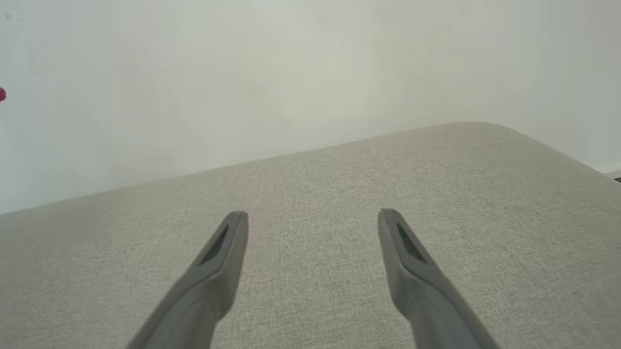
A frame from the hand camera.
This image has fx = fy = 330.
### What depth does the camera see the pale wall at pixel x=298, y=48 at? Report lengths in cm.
57.3 centimetres

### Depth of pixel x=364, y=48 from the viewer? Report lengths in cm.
58.1 centimetres

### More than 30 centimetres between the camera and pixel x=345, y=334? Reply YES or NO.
NO

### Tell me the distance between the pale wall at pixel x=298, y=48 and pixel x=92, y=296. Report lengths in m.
0.472 metres

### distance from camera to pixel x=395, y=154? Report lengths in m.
0.392 metres

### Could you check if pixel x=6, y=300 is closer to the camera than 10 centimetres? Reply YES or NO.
NO

